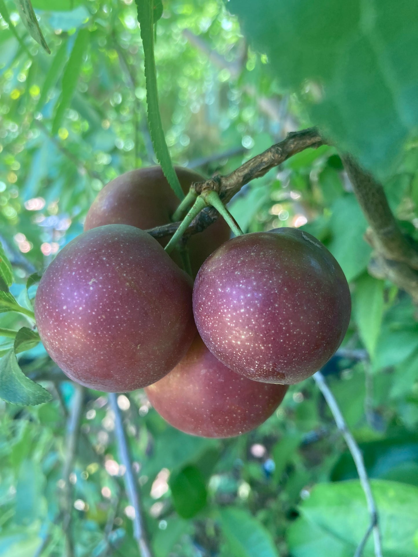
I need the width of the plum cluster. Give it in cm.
5.4cm.
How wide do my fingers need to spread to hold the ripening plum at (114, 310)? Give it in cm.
3.0cm.
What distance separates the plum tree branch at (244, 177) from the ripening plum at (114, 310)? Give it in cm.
3.4cm.
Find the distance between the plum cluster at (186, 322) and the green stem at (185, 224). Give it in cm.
1.9cm.
